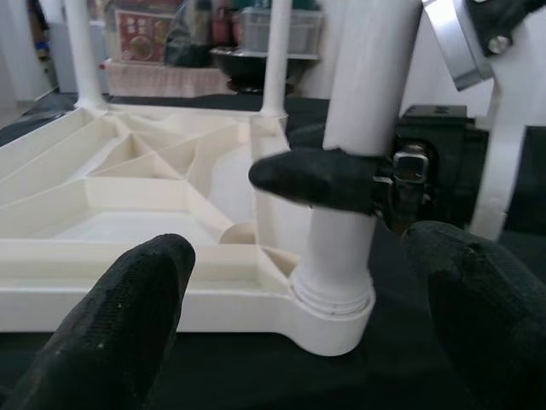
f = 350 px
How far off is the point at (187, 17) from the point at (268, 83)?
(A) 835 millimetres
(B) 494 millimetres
A
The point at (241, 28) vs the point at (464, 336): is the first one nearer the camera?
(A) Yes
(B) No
B
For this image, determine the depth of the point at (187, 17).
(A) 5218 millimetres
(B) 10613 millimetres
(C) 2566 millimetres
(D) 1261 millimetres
D
